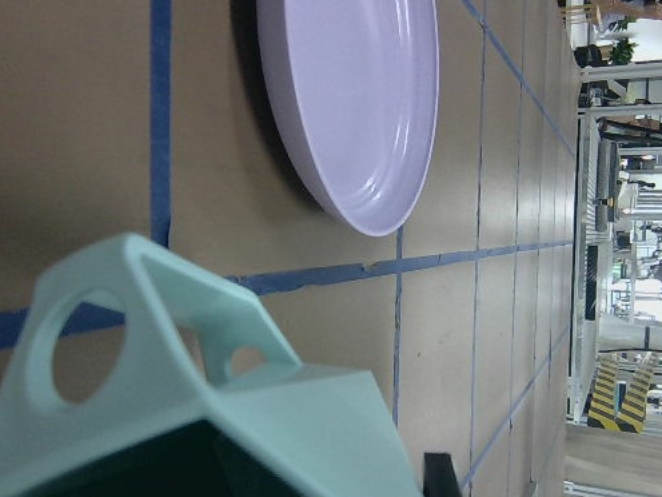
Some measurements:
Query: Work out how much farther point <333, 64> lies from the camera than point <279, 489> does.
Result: Around 0.150 m
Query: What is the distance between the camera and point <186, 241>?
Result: Around 0.233 m
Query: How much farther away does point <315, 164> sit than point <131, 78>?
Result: Around 0.056 m
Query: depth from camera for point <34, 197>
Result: Around 0.175 m
